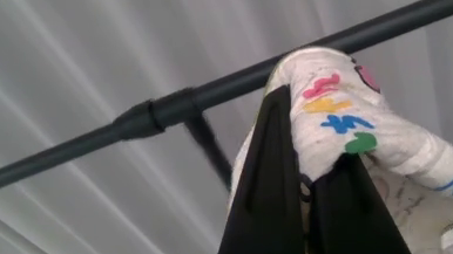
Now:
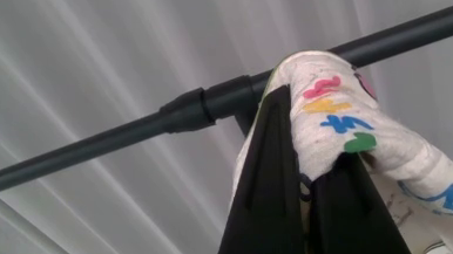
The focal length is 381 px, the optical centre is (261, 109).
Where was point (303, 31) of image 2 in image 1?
[272, 35]
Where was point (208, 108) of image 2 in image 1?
[156, 118]
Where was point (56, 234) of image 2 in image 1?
[43, 242]
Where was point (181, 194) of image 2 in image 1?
[164, 197]
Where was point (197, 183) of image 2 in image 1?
[179, 185]
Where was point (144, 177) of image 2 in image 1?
[127, 182]
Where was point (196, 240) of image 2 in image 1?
[181, 243]
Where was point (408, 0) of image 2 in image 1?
[371, 3]
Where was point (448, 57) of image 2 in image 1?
[413, 56]
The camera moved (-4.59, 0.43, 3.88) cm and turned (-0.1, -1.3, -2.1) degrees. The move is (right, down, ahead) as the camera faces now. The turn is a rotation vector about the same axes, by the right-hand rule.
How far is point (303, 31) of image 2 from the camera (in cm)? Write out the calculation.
Same point in image 1: (272, 35)
Lens distortion: small
With the camera's turn undone = (272, 35) rotated by (0.1, 1.3, 2.1) degrees = (283, 35)
Parallax in x = 283 − 303 = -20 px
Pixels from centre = 283 − 261 = 22 px
Depth = (focal length × move right − pixels from centre × move ahead) ÷ parallax = (381 × (-4.59) − 22 × 3.88) ÷ (-20) = (-1748.79 − 85.36) ÷ (-20) = -1834.15 ÷ (-20) = 91.7 cm
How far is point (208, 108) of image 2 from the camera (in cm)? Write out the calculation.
Same point in image 1: (156, 118)
Lens distortion: small
With the camera's turn undone = (156, 118) rotated by (0.1, 1.3, 2.1) degrees = (165, 114)
Parallax in x = 165 − 208 = -43 px
Pixels from centre = 165 − 261 = -96 px
Depth = (focal length × move right − pixels from centre × move ahead) ÷ parallax = (381 × (-4.59) − (-96) × 3.88) ÷ (-43) = (-1748.79 − (-372.48)) ÷ (-43) = -1376.31 ÷ (-43) = 32.0 cm
